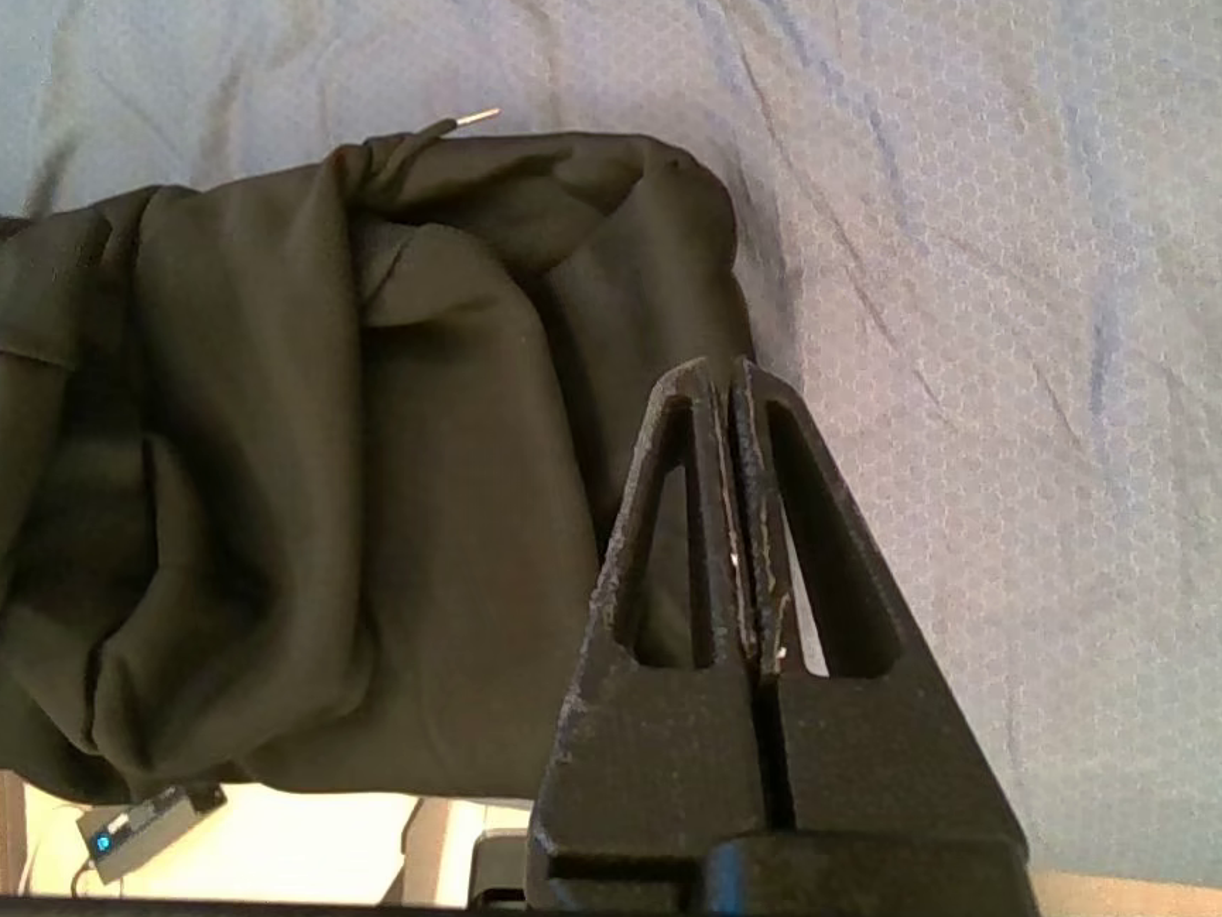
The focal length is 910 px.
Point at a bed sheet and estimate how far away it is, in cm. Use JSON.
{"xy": [1120, 147], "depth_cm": 32.6}
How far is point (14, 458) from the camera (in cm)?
33.3
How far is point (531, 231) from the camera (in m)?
0.37
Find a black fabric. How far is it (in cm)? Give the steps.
Position in the image: (209, 496)
Opposite edges: (238, 182), (246, 777)
Span in pixels = sqrt((246 - 238)^2 + (777 - 182)^2) = 595 px
True span ≈ 25.9 cm
Depth = focal length * true span / span in pixels = 910 * 25.9 / 595 = 39.6 cm
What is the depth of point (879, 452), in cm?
35.1
